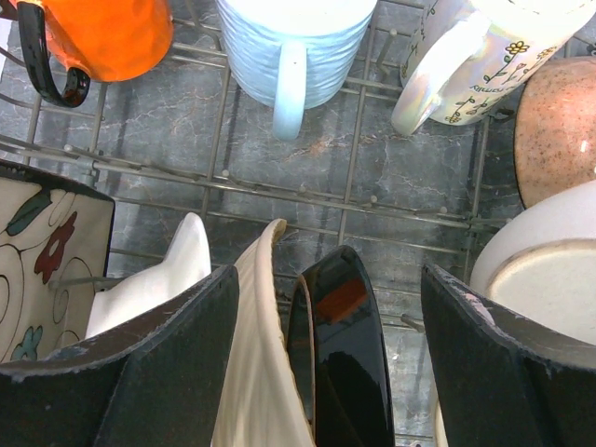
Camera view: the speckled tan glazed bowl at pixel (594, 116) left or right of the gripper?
right
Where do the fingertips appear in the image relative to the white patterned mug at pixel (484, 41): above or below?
below
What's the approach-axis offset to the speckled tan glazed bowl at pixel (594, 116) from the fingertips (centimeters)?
12.2 cm
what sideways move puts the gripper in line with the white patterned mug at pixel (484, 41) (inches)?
3.5 in right
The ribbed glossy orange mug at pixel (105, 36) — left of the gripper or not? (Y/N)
Y
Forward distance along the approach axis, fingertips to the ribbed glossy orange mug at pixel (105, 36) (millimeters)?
165 mm
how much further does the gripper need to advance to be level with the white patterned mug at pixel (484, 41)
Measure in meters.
0.141 m
